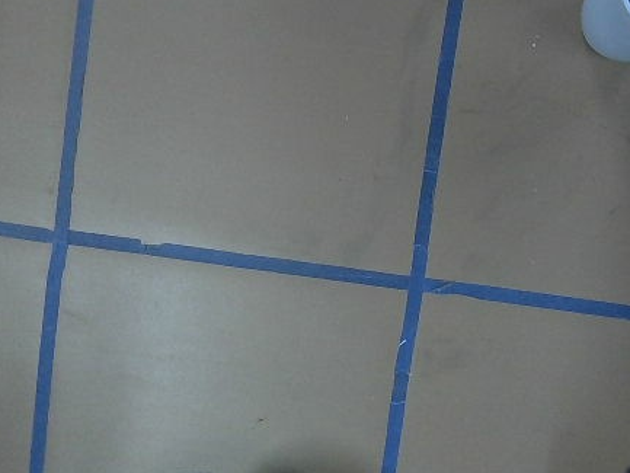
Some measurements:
**What's the z-distance of the point at (549, 313) from the camera?
1. 450 mm
2. 246 mm**
1. 450 mm

**Can you tell how far the point at (182, 312) is from the camera?
1. 473 mm
2. 1020 mm
3. 220 mm
4. 2199 mm**
1. 473 mm

**I want to know how far the point at (122, 6) is from the camera.
1. 906 mm
2. 460 mm**
2. 460 mm

**Please estimate how far the point at (184, 236) lies from the point at (63, 220).
1. 83 mm
2. 45 mm
3. 288 mm
4. 155 mm**
1. 83 mm

**Let me know the depth of the point at (138, 42).
1. 242 mm
2. 461 mm
3. 880 mm**
2. 461 mm

